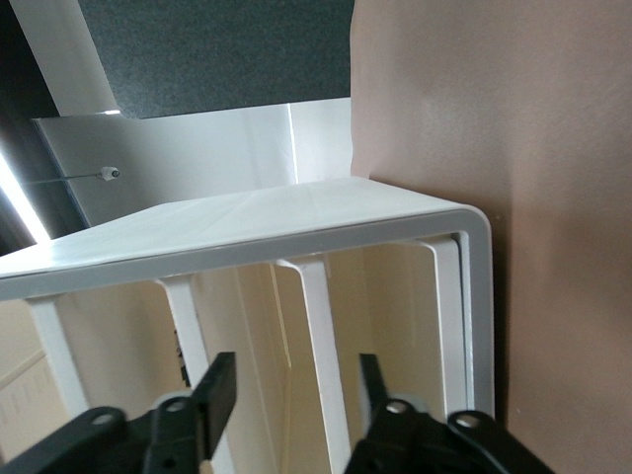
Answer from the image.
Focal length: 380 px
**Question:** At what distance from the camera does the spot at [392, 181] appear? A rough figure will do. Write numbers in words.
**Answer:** thirty-nine centimetres

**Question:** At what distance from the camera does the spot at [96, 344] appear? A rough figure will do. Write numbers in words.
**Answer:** twenty-one centimetres

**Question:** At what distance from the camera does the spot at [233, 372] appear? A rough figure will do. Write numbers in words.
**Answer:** sixteen centimetres

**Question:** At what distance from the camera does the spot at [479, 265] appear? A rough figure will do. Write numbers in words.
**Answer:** nineteen centimetres

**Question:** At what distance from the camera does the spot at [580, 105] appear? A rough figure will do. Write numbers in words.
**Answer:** thirteen centimetres

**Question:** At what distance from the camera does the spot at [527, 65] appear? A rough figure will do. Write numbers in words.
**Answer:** fifteen centimetres

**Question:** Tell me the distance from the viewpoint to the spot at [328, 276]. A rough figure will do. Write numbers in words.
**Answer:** nineteen centimetres

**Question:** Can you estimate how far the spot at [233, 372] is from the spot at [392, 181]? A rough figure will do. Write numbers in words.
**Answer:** twenty-eight centimetres

